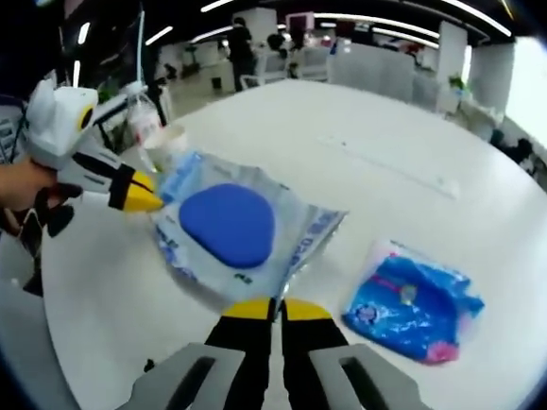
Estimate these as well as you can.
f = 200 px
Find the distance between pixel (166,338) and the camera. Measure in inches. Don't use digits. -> Five inches.
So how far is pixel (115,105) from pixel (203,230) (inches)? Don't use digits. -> Nineteen inches.
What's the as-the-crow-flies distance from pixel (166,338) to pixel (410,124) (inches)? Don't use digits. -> Twenty-seven inches.
